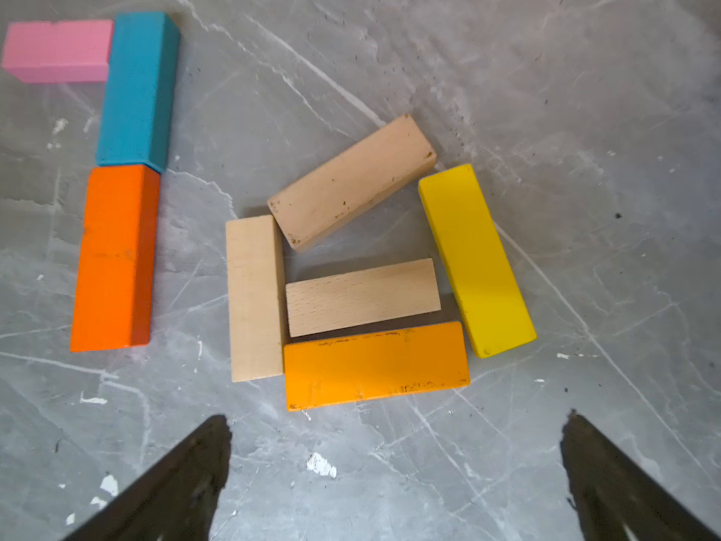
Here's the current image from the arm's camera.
- Which one is closer up, the unfinished giraffe or the loose orange block located at (376,366)?
[a] the loose orange block
[b] the unfinished giraffe
- [a]
- Which of the two, the grey marble-look table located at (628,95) or the yellow block located at (475,259), is further from the camera?
[a] the yellow block
[b] the grey marble-look table
- [b]
- Set the gripper width for the yellow block located at (475,259): how wide is it?
[a] 7 centimetres
[b] 15 centimetres
[c] 3 centimetres
- [c]
- What's the span of the loose orange block located at (376,366) along its longest direction?
[a] 4 centimetres
[b] 6 centimetres
[c] 9 centimetres
- [c]
